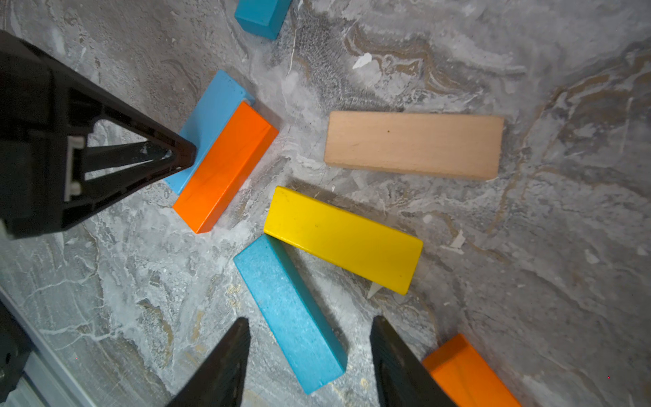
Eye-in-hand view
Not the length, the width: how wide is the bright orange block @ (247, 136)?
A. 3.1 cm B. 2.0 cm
A. 3.1 cm
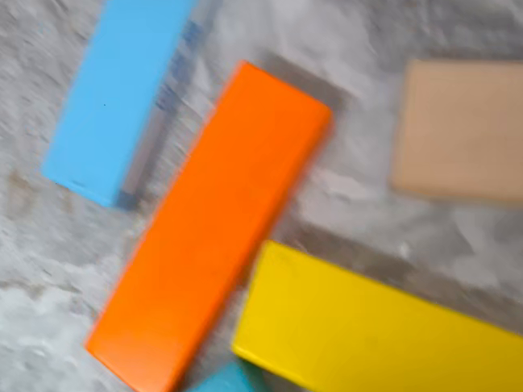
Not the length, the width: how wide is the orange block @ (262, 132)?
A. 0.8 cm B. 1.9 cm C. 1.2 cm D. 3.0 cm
D. 3.0 cm
